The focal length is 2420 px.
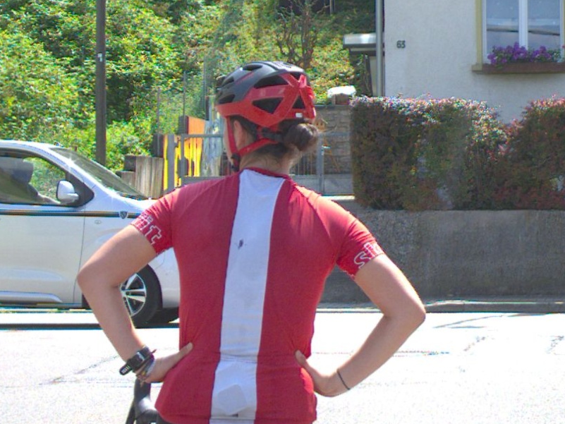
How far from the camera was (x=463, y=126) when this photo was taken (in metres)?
30.3

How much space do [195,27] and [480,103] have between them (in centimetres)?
2139

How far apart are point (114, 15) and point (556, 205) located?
65.6 ft

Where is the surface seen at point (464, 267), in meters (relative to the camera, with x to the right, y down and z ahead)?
(2.29, 0.69, 30.41)

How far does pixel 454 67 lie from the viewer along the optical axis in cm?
3571

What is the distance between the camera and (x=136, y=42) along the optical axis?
48.3 metres

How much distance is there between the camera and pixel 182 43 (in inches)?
1948

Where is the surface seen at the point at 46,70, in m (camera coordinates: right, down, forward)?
(-3.78, -2.25, 38.65)

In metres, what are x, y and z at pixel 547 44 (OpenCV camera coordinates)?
(3.94, -2.47, 35.83)

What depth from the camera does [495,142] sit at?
30260mm

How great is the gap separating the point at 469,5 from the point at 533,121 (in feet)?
6.39

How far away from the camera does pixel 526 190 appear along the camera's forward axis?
30.3 m

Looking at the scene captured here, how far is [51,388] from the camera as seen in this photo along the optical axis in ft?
53.1

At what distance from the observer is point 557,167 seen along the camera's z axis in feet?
99.0

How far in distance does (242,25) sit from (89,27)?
11062 mm

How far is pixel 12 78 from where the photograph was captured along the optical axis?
3669 centimetres
